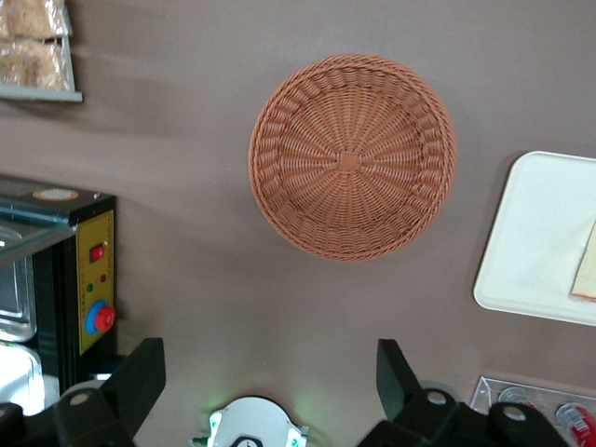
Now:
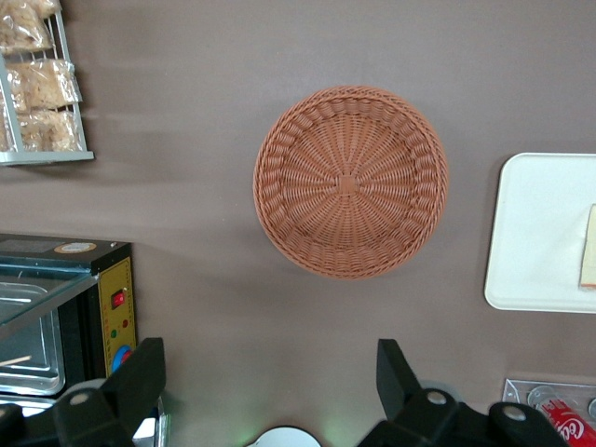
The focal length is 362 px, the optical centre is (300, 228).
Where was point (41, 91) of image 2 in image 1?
[26, 18]
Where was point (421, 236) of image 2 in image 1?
[418, 225]
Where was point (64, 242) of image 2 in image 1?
[44, 187]
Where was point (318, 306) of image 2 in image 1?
[303, 284]
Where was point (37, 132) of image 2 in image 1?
[20, 64]
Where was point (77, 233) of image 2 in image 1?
[60, 179]
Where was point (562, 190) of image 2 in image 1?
[571, 195]
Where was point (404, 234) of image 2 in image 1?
[401, 221]
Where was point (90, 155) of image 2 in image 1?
[78, 97]
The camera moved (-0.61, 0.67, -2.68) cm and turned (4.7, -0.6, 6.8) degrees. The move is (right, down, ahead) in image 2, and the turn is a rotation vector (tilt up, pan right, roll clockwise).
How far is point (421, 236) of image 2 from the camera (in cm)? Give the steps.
In image 1: (418, 225)
Lens distortion: small
Corrected for the turn = (418, 225) rotated by (-4.7, 0.6, -6.8) degrees = (423, 240)
Disparity in y = 240 − 236 = 4 px, too small to triangulate
Depth by eye ≈ 55.9 cm
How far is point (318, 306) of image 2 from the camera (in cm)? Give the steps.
In image 1: (303, 284)
Lens distortion: small
Corrected for the turn = (303, 284) rotated by (-4.7, 0.6, -6.8) degrees = (315, 314)
Disparity in y = 314 − 306 = 8 px, too small to triangulate
Depth by eye ≈ 65.7 cm
